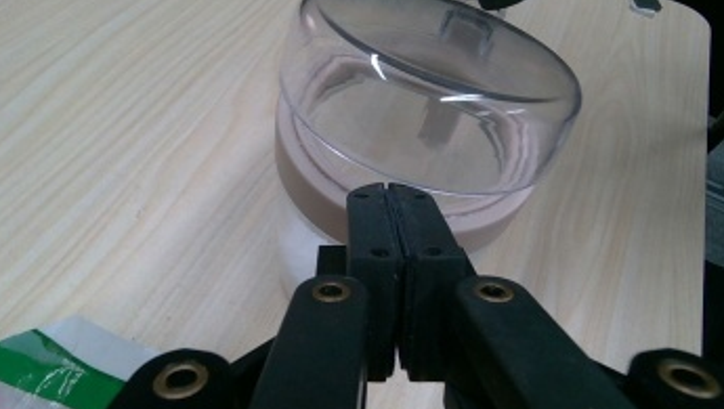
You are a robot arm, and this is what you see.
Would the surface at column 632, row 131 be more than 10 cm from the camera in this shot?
yep
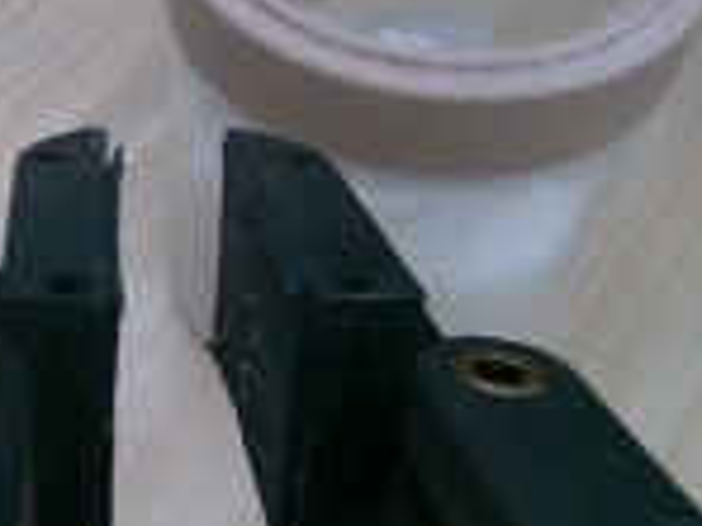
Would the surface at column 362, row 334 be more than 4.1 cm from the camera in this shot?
yep
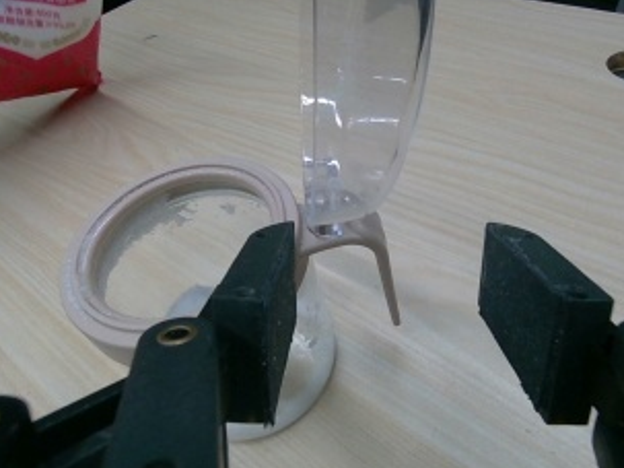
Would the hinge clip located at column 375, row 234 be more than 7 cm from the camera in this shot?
yep
